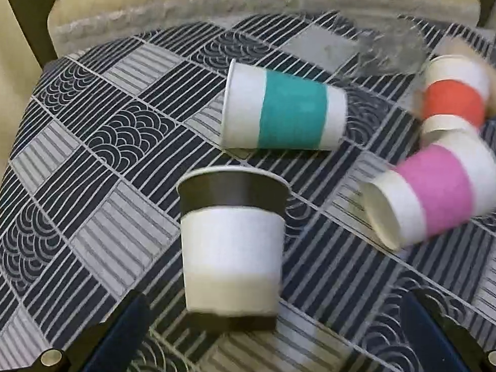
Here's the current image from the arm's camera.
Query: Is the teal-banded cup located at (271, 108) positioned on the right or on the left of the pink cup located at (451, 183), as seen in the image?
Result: left
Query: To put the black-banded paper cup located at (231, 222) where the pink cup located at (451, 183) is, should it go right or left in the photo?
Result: right
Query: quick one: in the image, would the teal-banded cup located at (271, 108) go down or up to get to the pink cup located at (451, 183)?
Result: down
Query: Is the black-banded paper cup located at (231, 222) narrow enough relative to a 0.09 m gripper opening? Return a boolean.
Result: true
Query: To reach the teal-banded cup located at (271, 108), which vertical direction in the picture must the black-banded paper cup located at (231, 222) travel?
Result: up
